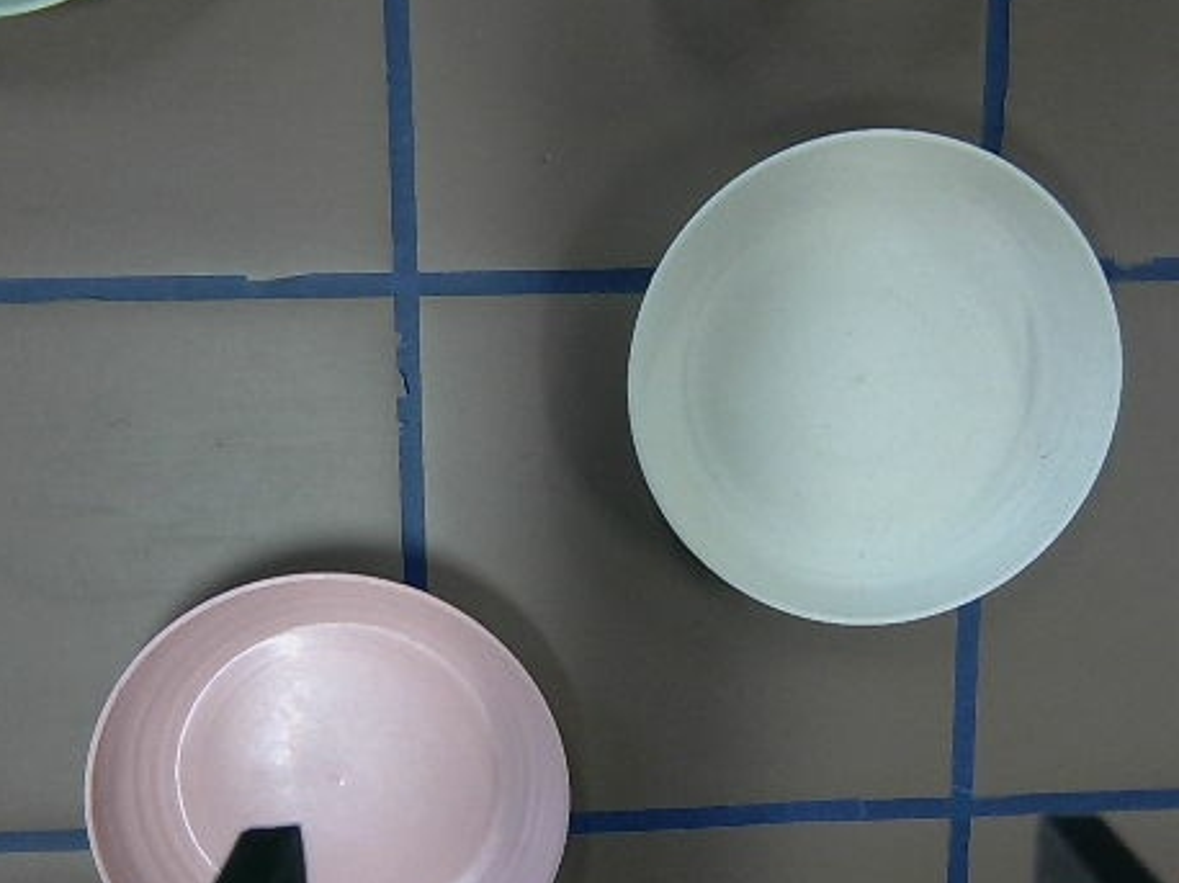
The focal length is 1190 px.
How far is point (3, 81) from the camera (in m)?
0.476
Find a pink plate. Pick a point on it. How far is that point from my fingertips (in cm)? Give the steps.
Where the fingertips would meet: at (662, 846), depth ≈ 16.0 cm
Pink plate: at (338, 704), depth ≈ 52.6 cm
Forward = object depth − fingertip depth = 52.6 − 16.0 = 36.6 cm
Right of the fingertips ≈ -11.6 cm
Down from the fingertips ≈ 7.1 cm
Total distance = √(forward² + right² + down²) = √(36.6² + (-11.6)² + 7.1²) = 39.0 cm
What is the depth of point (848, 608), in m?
0.507
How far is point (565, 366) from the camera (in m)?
0.505
